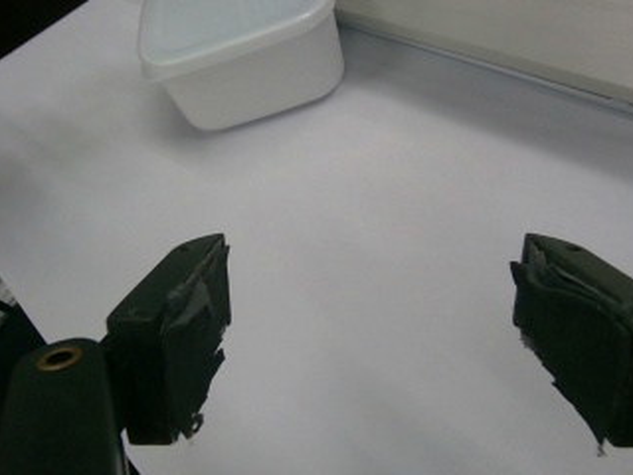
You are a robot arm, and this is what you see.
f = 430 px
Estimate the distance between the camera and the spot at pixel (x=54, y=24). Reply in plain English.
The distance between the lens and the spot at pixel (x=54, y=24) is 18.1 inches.

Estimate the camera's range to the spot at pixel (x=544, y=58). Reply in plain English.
The distance between the camera and the spot at pixel (x=544, y=58) comes out to 9.6 inches.

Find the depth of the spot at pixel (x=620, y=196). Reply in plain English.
The camera is separated from the spot at pixel (x=620, y=196) by 8.0 inches.

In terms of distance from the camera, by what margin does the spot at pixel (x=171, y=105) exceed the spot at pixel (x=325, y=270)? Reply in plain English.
Subtracting the depth of the spot at pixel (x=325, y=270) from that of the spot at pixel (x=171, y=105) gives 4.3 inches.

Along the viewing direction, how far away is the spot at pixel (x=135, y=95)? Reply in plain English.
The spot at pixel (x=135, y=95) appears at a camera distance of 13.9 inches.

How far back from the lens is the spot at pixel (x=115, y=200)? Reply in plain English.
The camera sees the spot at pixel (x=115, y=200) at a depth of 11.5 inches.

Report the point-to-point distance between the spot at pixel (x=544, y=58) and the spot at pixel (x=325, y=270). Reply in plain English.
Taking depth into account, the spot at pixel (x=544, y=58) and the spot at pixel (x=325, y=270) are 7.0 inches apart.

